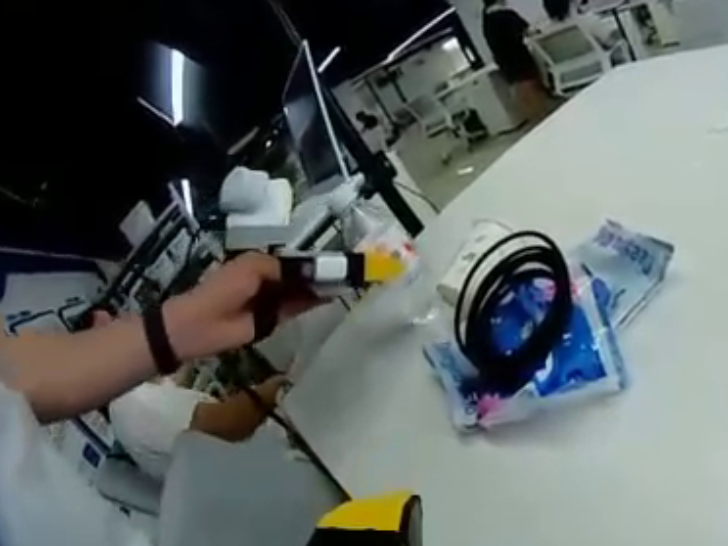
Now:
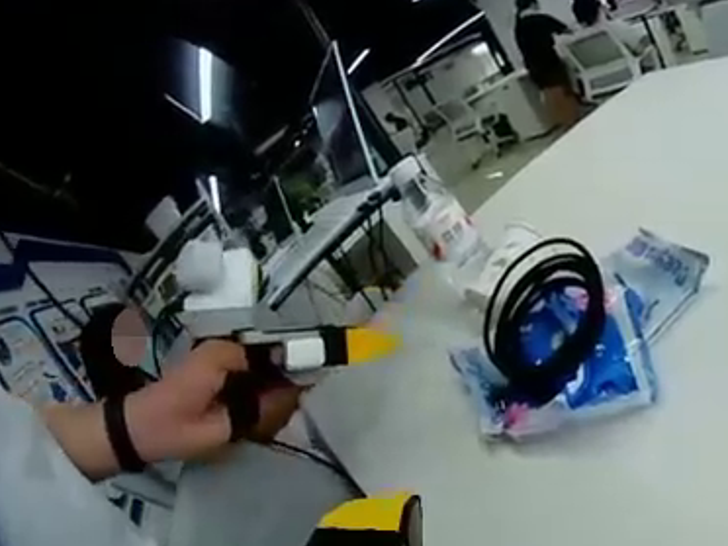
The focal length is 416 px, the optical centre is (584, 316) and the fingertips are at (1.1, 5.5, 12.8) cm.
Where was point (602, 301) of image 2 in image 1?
[569, 292]
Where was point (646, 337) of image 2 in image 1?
[613, 326]
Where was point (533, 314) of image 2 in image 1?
[502, 305]
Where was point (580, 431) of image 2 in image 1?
[550, 419]
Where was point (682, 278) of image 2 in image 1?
[647, 268]
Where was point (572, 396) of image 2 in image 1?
[541, 384]
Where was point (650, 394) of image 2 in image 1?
[618, 380]
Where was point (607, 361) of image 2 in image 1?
[575, 349]
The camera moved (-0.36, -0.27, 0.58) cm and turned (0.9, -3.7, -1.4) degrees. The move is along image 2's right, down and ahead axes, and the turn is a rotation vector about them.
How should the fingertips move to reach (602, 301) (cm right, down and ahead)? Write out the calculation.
In image 1: (569, 292)
Lens distortion: small
With the camera's turn undone = (569, 292) rotated by (-0.9, 3.7, 1.4) degrees = (596, 299)
Shift in x = 596 - 602 = -6 px, too small to triangulate
Depth: about 27.2 cm
Right of the camera = (x - centre x) * depth / focal length = (602 - 584) * 27.2 / 416 = 1.2 cm
Down from the camera = (y - centre y) * depth / focal length = (301 - 316) * 27.2 / 416 = -1.0 cm
Offset = (right, down, depth) - fingertips = (1.2, -1.0, 27.2) - (1.1, 5.5, 12.8) = (0.1, -6.5, 14.4) cm
Between the fingers? no
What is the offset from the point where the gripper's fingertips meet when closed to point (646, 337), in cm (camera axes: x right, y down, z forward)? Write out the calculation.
In image 1: (613, 326)
Lens distortion: small
With the camera's turn undone = (613, 326) rotated by (-0.9, 3.7, 1.4) degrees = (640, 334)
Shift in x = 640 - 646 = -6 px, too small to triangulate
Depth: about 29.0 cm
Right of the camera = (x - centre x) * depth / focal length = (646 - 584) * 29.0 / 416 = 4.3 cm
Down from the camera = (y - centre y) * depth / focal length = (337 - 316) * 29.0 / 416 = 1.5 cm
Offset = (right, down, depth) - fingertips = (4.3, 1.5, 29.0) - (1.1, 5.5, 12.8) = (3.2, -4.0, 16.2) cm
Between the fingers? no
